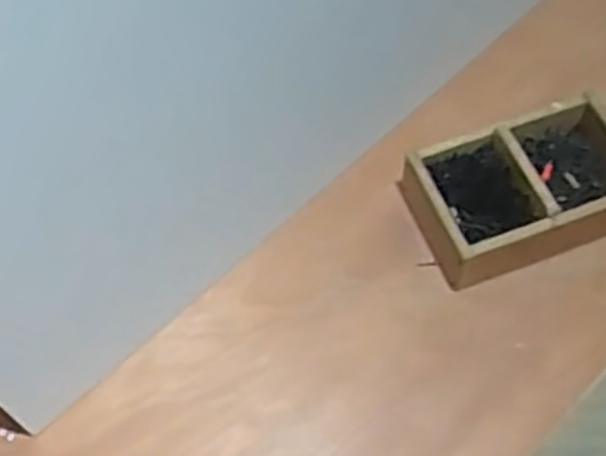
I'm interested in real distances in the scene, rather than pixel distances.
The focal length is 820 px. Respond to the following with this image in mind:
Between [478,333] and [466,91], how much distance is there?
1.816 feet

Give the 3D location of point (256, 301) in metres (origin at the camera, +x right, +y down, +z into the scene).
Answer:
(-0.076, 0.119, 1.334)

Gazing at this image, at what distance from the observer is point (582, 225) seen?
4.363 feet

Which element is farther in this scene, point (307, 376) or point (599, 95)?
point (599, 95)

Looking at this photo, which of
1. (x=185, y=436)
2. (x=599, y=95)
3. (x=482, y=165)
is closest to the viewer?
(x=185, y=436)

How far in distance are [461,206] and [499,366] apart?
0.269 m

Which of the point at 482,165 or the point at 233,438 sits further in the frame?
the point at 482,165

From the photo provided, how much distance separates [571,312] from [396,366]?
0.302 meters

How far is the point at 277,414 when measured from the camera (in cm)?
126.3

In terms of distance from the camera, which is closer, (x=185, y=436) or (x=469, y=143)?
(x=185, y=436)

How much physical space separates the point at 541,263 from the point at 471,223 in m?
0.176

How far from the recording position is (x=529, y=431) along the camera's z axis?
1.228m

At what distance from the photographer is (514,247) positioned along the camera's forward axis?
4.337 feet

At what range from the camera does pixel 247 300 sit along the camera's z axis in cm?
133.6

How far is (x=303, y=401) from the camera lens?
1.272 m

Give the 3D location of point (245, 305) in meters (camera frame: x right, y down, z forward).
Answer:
(-0.094, 0.126, 1.331)

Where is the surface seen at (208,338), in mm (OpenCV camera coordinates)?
(-151, 176, 1314)

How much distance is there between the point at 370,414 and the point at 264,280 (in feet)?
0.907

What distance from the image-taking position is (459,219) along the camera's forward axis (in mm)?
1309

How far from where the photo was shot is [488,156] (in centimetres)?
137.7

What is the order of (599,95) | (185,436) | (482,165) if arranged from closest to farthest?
1. (185,436)
2. (482,165)
3. (599,95)

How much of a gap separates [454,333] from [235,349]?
0.355 meters

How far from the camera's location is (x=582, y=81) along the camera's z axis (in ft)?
5.272
